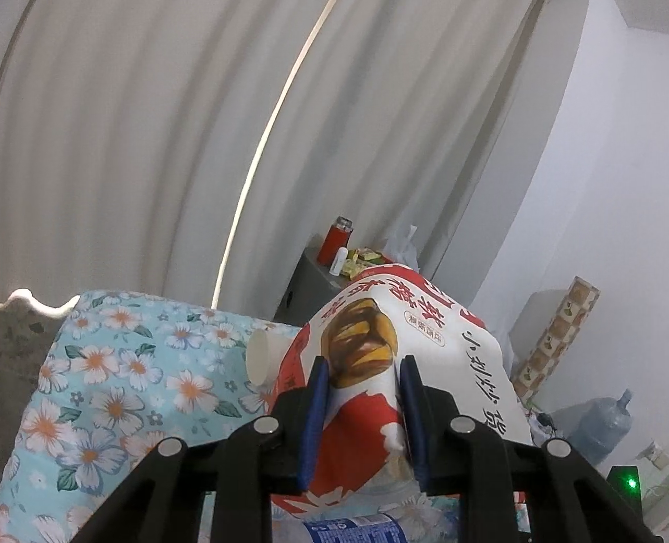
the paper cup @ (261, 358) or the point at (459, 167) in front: The paper cup @ (261, 358).
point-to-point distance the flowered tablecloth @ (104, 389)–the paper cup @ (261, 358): 200 millimeters.
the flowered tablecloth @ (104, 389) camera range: 267 millimeters.
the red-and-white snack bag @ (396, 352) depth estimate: 111 millimeters.
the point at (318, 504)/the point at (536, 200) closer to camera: The point at (318, 504).
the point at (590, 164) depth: 1323 millimeters.
